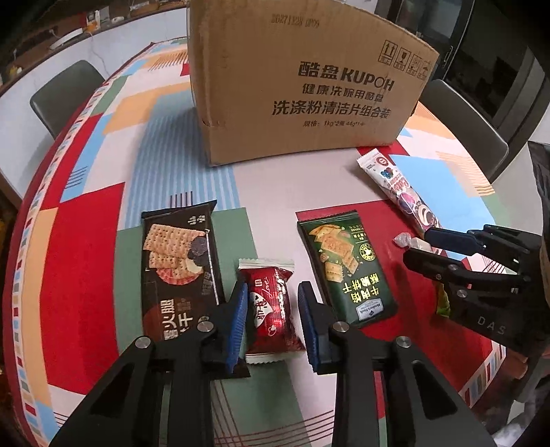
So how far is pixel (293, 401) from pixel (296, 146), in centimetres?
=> I'd say 20.7 centimetres.
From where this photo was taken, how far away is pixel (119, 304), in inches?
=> The depth is 4.5 inches.
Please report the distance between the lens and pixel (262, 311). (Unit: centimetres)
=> Its depth is about 11.0 centimetres.
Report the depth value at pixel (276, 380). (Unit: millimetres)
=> 107 millimetres from the camera.
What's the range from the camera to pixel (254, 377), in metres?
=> The camera is 0.107 metres from pixel (254, 377).
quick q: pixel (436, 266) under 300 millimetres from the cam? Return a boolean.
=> True
